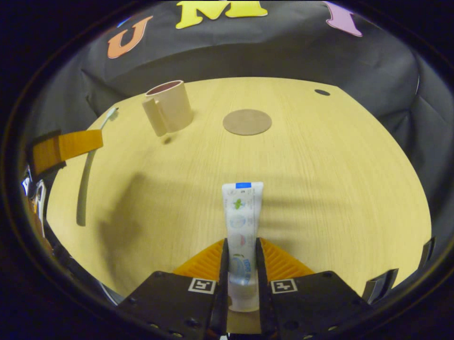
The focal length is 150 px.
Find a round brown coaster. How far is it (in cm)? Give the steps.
Location: (247, 122)
Opposite edges: (222, 122), (271, 122)
Apparent size = 271 − 222 = 49 px
Actual size ≈ 9.1 cm
Depth = focal length × actual size / apparent size = 150 × 9.1 / 49 = 27.9 cm
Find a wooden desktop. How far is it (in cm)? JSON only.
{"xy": [344, 189], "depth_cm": 17.9}
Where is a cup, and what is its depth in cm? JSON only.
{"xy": [169, 106], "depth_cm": 21.3}
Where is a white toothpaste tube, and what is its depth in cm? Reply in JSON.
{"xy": [241, 212], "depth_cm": 13.2}
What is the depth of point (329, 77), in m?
0.407
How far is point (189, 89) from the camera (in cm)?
40.4
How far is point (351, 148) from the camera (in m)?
0.227
